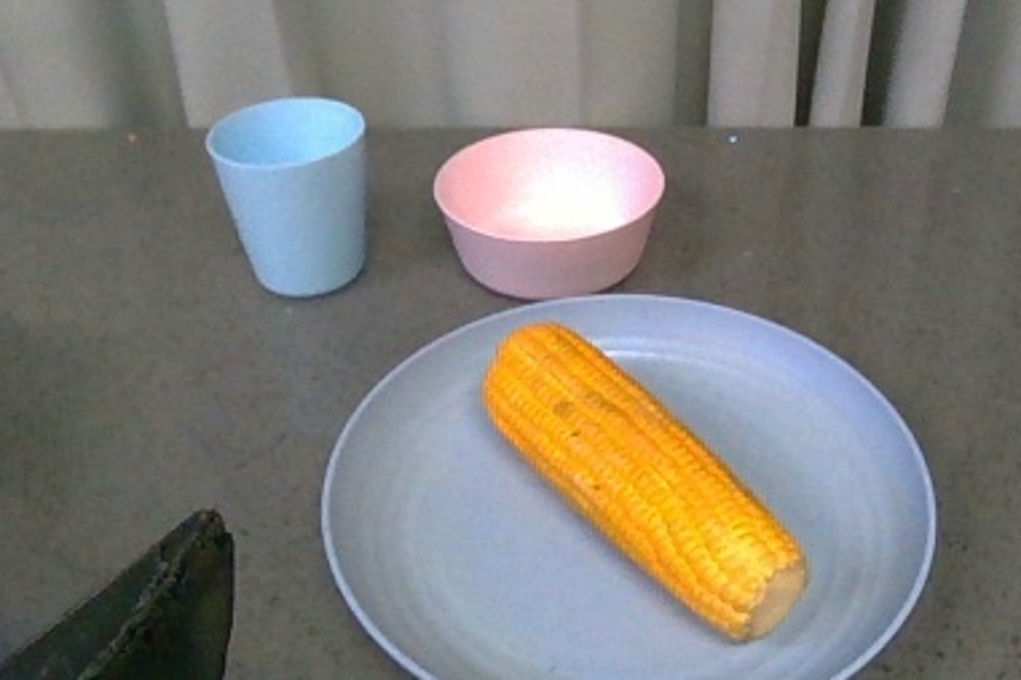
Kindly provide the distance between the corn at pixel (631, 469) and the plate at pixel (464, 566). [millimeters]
My estimate is 73 mm.
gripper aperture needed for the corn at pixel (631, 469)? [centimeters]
That'd be about 4.7 cm.
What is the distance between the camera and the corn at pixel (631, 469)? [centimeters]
The camera is 37.2 cm from the corn at pixel (631, 469).
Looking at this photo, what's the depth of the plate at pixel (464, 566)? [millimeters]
Its depth is about 389 mm.
